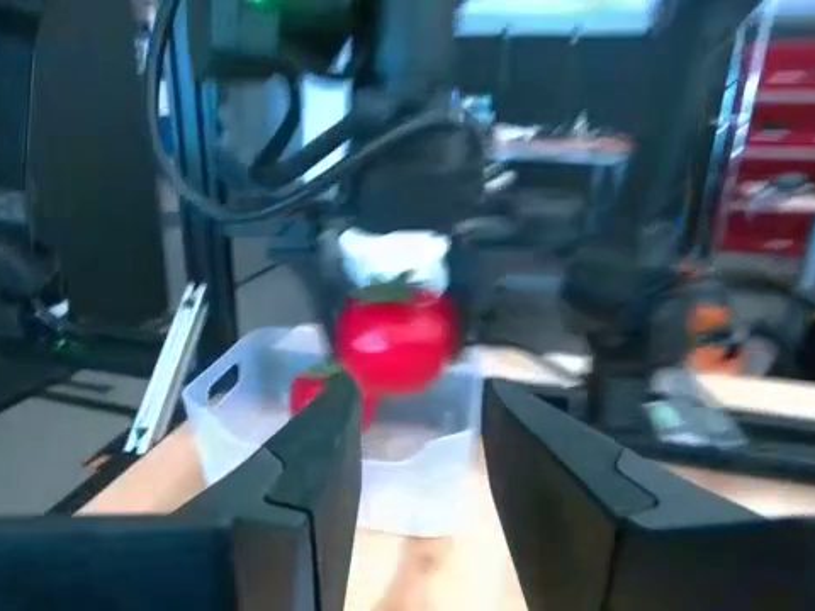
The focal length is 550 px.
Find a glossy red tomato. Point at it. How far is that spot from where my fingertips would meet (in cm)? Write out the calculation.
Where the fingertips would meet: pixel (426, 403), depth: about 10.9 cm
Glossy red tomato: pixel (398, 338), depth: about 29.4 cm
Ahead = object depth - fingertip depth = 29.4 - 10.9 = 18.5 cm
Right of the fingertips: about 0.3 cm
Down from the fingertips: about -0.3 cm
Straight-line distance = sqrt(ahead^2 + right^2 + down^2) = sqrt(18.5^2 + 0.3^2 + (-0.3)^2) = 18.5 cm
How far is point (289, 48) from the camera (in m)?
0.242
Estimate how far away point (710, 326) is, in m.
1.780
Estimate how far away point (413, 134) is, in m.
0.239
